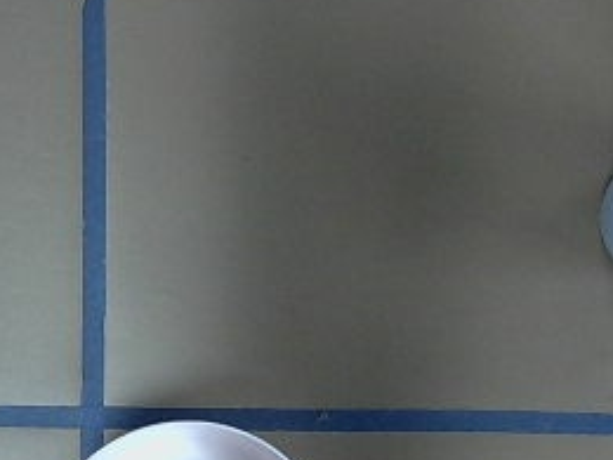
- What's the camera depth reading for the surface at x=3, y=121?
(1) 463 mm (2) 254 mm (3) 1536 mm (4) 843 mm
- (1)
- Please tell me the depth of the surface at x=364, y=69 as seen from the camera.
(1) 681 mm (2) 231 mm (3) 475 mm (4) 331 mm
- (3)
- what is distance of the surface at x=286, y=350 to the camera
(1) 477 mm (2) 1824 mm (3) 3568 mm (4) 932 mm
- (1)
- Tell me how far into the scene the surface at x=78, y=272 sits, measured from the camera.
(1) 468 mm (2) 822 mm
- (1)
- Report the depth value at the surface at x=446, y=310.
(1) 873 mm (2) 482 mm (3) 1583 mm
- (2)
